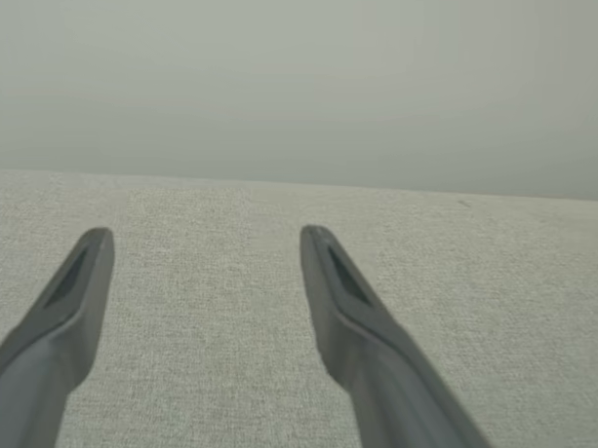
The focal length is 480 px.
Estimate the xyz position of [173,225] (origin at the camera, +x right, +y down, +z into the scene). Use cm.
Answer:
(-9.3, 0.1, 34.3)

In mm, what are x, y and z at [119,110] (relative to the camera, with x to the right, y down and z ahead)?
(-240, -156, 605)

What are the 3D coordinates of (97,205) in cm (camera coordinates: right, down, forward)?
(-15.8, -1.5, 35.2)

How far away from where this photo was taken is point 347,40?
0.585m

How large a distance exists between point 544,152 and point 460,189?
0.111 meters

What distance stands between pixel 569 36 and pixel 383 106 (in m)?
0.214

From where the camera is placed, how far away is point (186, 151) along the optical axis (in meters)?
0.651

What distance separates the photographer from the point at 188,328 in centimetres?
26.0

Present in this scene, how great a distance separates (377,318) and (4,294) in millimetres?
250

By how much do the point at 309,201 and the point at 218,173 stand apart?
0.295m

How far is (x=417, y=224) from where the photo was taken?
40.6 cm

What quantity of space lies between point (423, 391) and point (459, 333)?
238 millimetres

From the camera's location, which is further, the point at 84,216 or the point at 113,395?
the point at 84,216

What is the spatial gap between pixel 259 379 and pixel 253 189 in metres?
0.211

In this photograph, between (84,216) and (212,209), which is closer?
(84,216)

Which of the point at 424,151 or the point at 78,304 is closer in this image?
the point at 78,304

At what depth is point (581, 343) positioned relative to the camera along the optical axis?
1.031ft

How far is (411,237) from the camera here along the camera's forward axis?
0.385m

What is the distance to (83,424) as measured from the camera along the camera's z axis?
20.2 centimetres

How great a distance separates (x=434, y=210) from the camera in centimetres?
44.0

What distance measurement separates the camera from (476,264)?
36.7 cm

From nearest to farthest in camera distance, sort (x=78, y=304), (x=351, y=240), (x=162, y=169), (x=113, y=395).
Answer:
(x=78, y=304) → (x=113, y=395) → (x=351, y=240) → (x=162, y=169)

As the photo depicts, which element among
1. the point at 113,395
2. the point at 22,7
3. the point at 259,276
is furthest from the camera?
the point at 22,7
